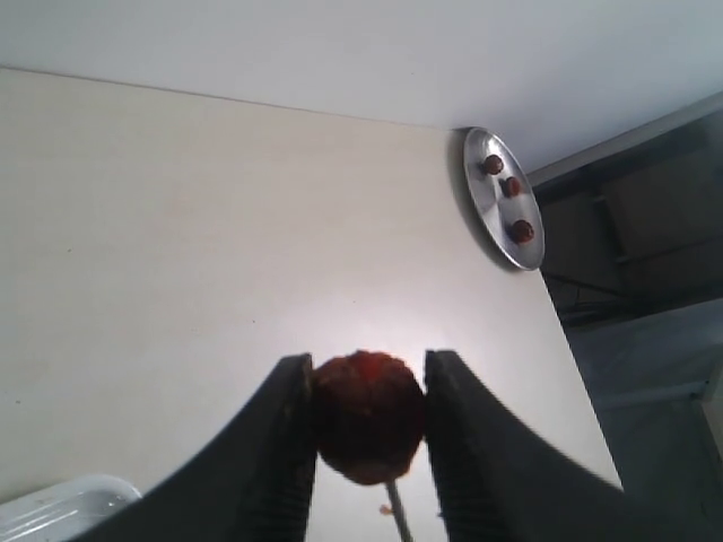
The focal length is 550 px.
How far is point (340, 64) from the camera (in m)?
0.435
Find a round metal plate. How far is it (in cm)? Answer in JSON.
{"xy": [498, 209], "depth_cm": 76.2}
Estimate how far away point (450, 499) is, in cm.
8.3
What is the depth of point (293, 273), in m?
0.416
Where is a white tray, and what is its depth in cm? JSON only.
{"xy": [53, 514], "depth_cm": 24.6}
